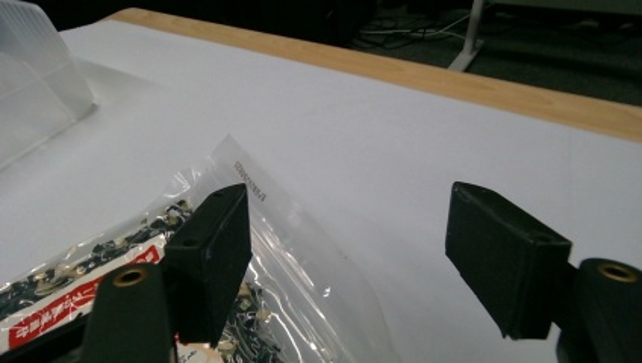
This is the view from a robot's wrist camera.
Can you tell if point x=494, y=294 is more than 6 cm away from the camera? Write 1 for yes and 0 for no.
1
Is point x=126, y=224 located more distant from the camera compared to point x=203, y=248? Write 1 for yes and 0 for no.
1
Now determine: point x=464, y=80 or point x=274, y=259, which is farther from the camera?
point x=464, y=80
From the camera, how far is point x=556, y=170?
around 22.2 cm
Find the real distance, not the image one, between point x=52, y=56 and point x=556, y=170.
around 44.3 cm
